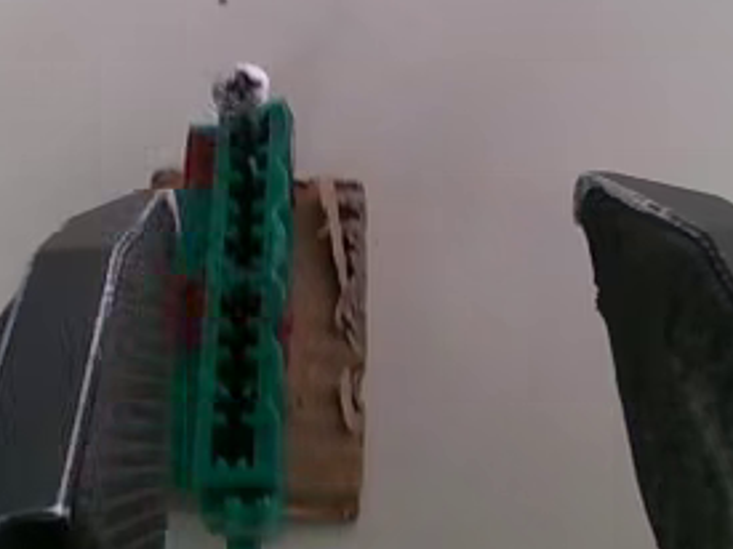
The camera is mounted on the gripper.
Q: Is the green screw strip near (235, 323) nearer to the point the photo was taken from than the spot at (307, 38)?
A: Yep.
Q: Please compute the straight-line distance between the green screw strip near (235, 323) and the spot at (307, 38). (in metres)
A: 0.047
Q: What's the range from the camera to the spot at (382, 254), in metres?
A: 0.133
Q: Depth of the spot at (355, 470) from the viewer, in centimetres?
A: 11.9
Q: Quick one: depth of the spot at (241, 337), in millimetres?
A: 118
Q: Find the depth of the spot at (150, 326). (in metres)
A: 0.083
